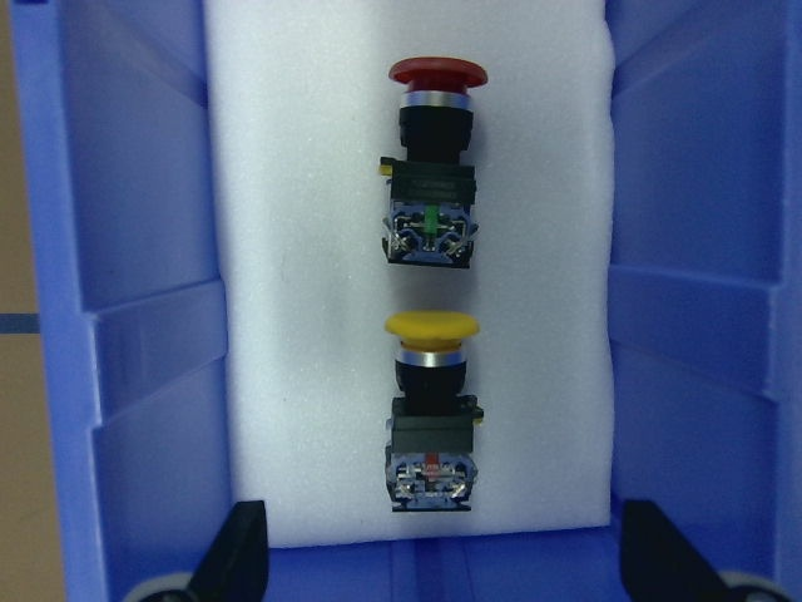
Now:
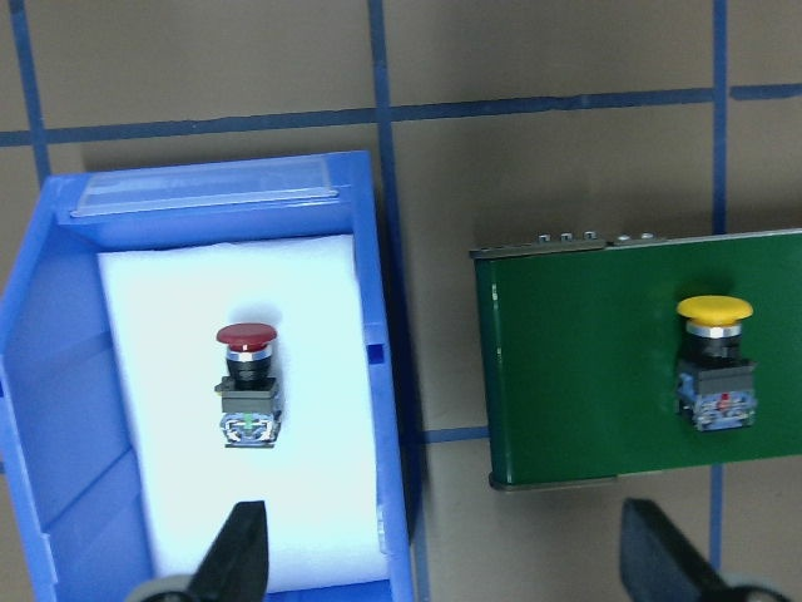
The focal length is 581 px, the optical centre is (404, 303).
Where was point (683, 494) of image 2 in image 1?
out of view
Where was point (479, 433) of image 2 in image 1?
hidden
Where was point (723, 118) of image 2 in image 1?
out of view
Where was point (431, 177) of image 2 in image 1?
out of view
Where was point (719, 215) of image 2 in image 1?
out of view
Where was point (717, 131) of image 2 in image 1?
out of view
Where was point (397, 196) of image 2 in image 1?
out of view
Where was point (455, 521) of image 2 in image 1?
hidden
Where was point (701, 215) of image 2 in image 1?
out of view
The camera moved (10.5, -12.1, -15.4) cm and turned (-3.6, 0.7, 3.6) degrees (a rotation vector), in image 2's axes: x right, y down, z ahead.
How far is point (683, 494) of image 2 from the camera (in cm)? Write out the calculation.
In image 1: out of view, so can't triangulate
Depth by eye ~ 46.3 cm
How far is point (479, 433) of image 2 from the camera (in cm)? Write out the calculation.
In image 1: hidden, so can't triangulate
Depth by eye ~ 44.5 cm
